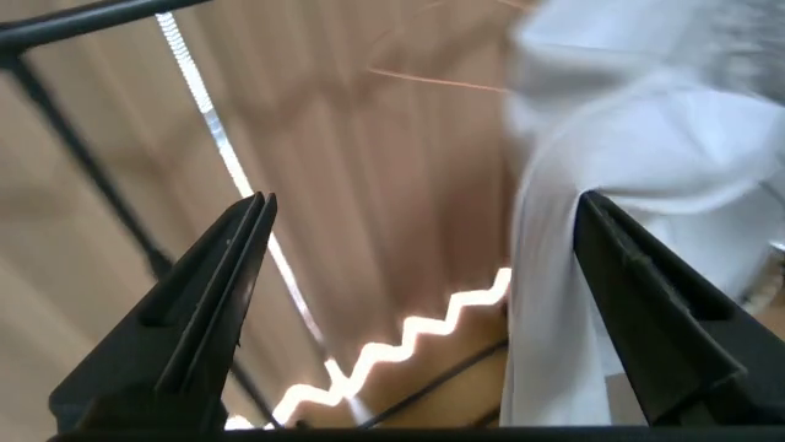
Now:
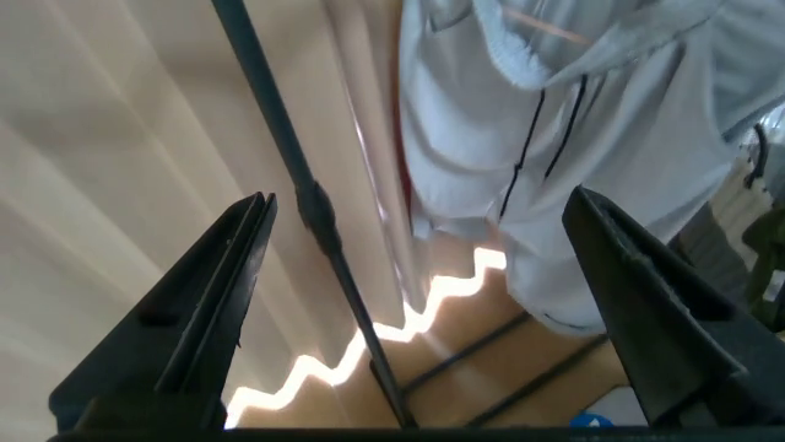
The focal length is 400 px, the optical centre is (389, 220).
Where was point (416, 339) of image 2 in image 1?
[337, 401]
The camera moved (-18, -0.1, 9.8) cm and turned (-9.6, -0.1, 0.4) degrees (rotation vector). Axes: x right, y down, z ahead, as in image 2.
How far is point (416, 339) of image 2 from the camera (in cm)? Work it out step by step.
In image 1: (337, 401)
Lens distortion: small
Corrected for the turn = (337, 401) rotated by (9.6, 0.1, -0.4) degrees = (342, 326)
Shift in x = 342 − 416 = -74 px
Pixels from centre = 342 − 389 = -47 px
Depth = (focal length × move right − pixels from centre × move ahead) ÷ shift = (400 × (-18) − (-47) × 9.8) ÷ (-74) = (-7200 − (-460.6)) ÷ (-74) = -6739.4 ÷ (-74) = 91.1 cm
